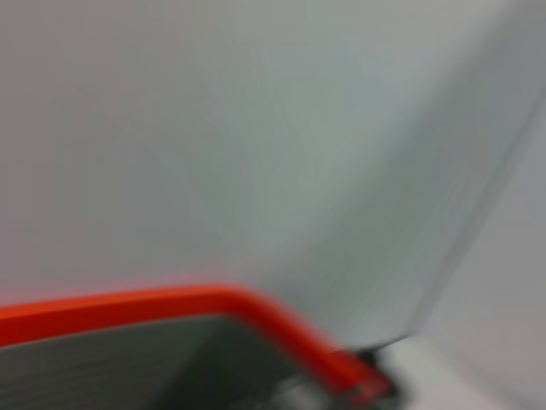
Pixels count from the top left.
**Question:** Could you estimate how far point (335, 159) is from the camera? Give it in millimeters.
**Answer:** About 438 mm

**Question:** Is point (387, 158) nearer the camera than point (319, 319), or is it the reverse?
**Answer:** Point (387, 158)

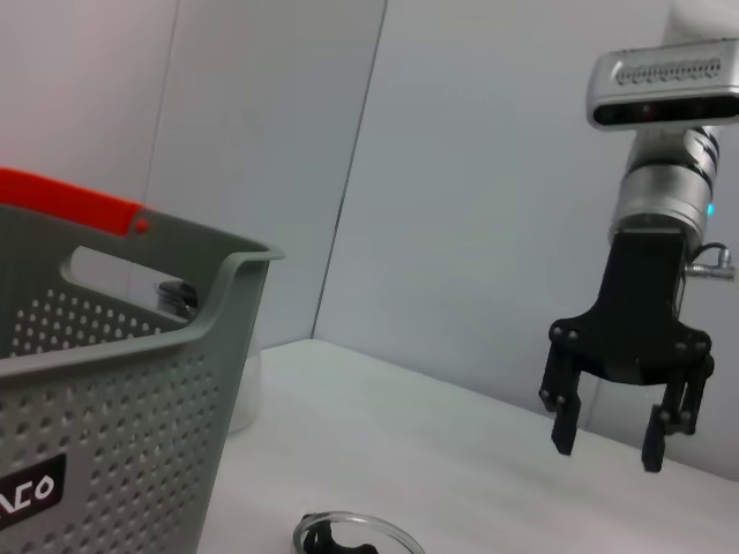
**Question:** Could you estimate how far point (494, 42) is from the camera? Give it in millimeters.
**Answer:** About 898 mm

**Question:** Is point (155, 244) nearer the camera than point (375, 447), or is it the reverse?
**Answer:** Point (155, 244)

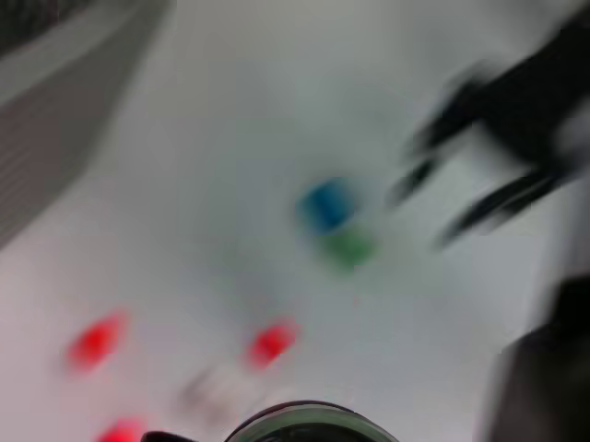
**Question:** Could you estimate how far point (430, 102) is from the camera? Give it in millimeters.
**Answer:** About 491 mm

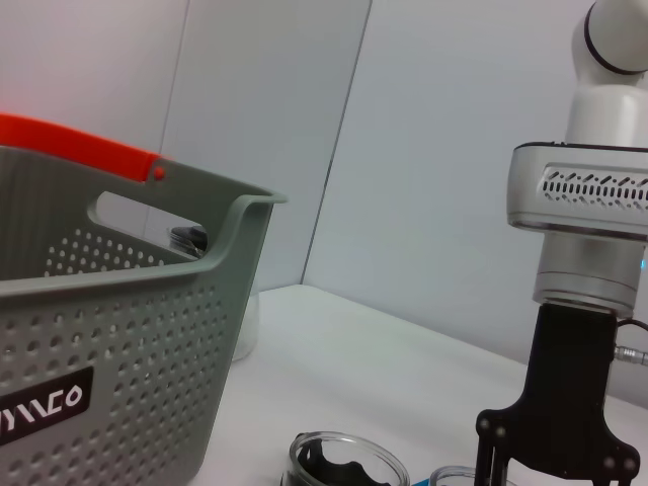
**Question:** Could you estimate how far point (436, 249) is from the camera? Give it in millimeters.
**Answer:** About 919 mm

